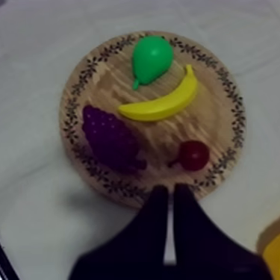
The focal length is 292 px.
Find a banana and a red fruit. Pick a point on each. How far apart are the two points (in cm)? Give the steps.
Banana: at (158, 100), depth ≈ 44.1 cm
Red fruit: at (194, 154), depth ≈ 42.7 cm
Difference across the image ≈ 9.9 cm
Depth difference = 44.1 - 42.7 = 1.4 cm
Distance = sqrt(difference across the image^2 + depth difference^2) = sqrt(9.9^2 + 1.4^2) = 10.0 cm
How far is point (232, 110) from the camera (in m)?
0.493
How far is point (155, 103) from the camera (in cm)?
43.9
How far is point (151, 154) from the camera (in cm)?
45.4
